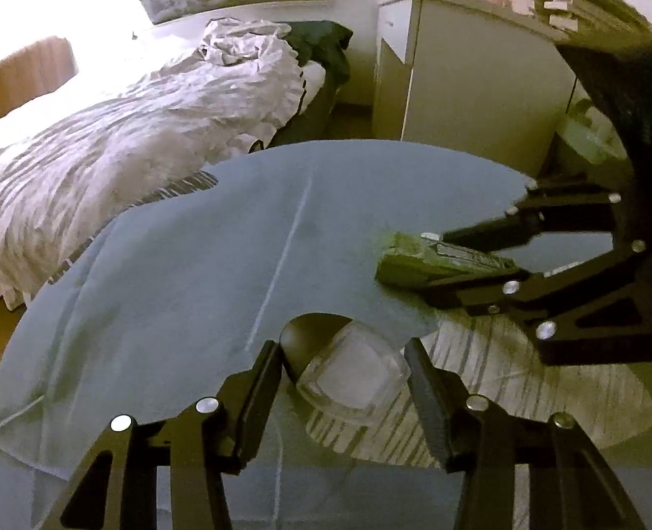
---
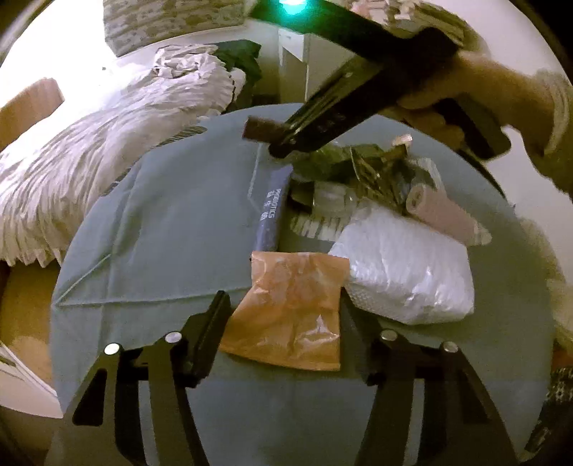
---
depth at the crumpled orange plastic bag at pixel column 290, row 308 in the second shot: 4 in
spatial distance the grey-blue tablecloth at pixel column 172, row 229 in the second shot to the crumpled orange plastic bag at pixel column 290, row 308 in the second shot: 4 in
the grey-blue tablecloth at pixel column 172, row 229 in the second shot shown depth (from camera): 6 in
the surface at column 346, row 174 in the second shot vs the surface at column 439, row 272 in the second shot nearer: The surface at column 439, row 272 in the second shot
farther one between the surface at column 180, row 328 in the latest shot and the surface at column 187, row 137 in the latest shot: The surface at column 187, row 137 in the latest shot
